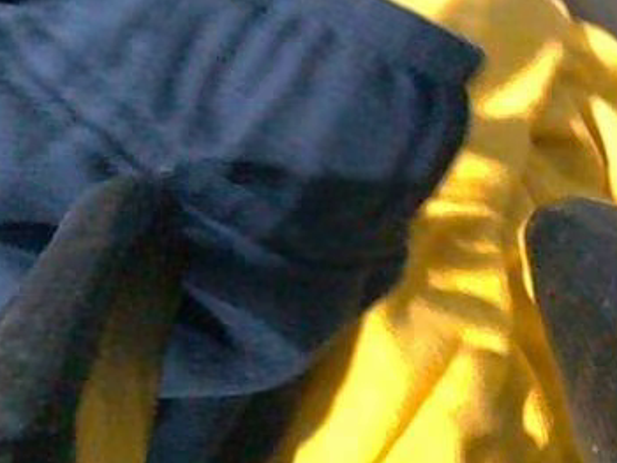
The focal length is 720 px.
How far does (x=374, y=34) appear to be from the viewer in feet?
0.35

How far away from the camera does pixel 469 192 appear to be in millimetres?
157

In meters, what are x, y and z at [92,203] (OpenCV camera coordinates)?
(-0.026, -0.004, 0.087)

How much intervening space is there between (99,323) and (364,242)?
5.0 centimetres

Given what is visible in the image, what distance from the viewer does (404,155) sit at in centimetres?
10.6

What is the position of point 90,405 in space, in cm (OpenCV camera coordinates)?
(-2.0, 1.6, 6.5)

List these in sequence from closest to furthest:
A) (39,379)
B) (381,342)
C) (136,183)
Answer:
(39,379), (136,183), (381,342)

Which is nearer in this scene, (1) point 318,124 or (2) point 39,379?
(2) point 39,379

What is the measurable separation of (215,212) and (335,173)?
0.02m

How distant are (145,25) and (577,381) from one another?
81 millimetres

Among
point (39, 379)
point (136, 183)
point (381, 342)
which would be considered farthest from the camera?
point (381, 342)

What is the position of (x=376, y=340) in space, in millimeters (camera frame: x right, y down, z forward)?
(13, 20, 137)

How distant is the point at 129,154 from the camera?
4.15 inches

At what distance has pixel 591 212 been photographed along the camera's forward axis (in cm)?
9.1

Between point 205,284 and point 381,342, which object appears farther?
point 381,342

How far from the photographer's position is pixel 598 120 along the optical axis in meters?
0.18

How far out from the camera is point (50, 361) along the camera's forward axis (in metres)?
0.06

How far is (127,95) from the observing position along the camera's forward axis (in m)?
0.11

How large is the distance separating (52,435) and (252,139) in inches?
2.13

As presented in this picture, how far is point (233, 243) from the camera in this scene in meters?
0.10

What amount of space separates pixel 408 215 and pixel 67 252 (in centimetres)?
5.7

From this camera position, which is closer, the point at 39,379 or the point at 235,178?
the point at 39,379
